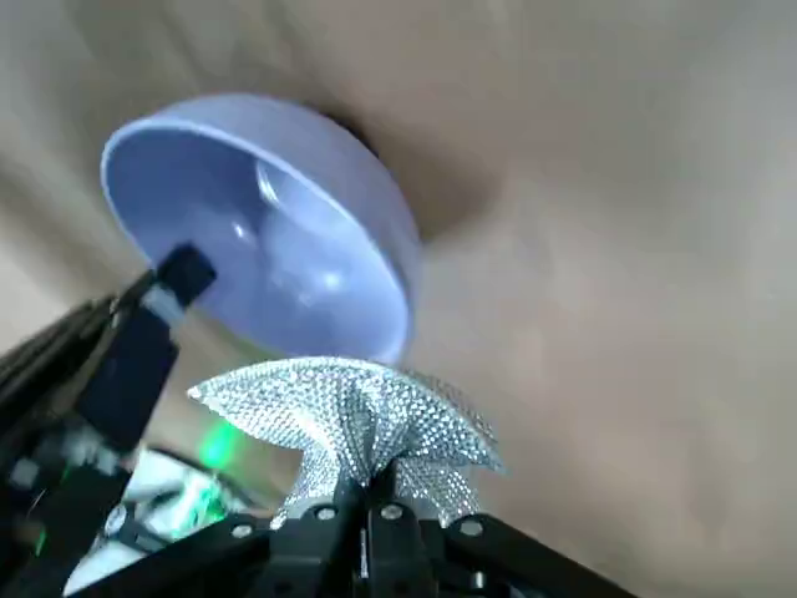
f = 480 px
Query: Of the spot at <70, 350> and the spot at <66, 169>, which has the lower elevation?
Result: spot at <66, 169>
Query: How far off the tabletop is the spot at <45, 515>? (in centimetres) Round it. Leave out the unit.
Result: 16
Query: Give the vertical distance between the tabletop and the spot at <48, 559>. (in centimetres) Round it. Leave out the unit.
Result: 17
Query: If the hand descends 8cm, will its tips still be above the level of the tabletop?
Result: yes
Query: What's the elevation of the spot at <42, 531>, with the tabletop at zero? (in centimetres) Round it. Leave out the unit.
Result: 17
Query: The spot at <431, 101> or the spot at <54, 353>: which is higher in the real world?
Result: spot at <54, 353>
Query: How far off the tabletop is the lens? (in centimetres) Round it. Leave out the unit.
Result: 16
